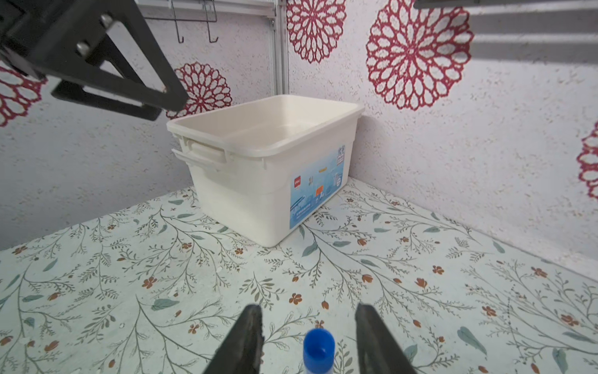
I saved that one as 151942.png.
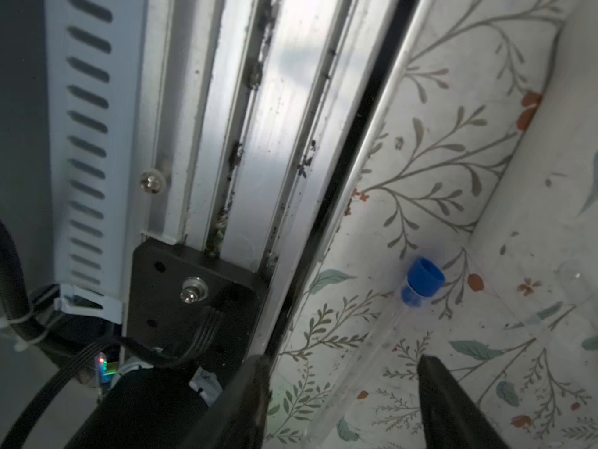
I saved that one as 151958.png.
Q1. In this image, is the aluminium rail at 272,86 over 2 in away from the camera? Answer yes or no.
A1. yes

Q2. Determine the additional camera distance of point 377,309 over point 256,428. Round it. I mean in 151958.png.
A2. 3 in

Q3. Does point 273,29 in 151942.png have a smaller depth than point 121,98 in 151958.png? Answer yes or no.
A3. no

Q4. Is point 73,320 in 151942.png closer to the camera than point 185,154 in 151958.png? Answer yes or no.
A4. no

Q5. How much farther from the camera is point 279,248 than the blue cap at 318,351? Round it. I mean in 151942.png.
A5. 12 in

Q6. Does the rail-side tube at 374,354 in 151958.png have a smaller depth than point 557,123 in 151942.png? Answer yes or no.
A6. yes

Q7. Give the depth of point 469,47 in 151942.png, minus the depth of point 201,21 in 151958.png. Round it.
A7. 12 in

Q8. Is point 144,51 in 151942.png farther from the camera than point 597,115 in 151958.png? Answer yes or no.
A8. yes

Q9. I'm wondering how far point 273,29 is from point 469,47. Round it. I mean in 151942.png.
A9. 19 in

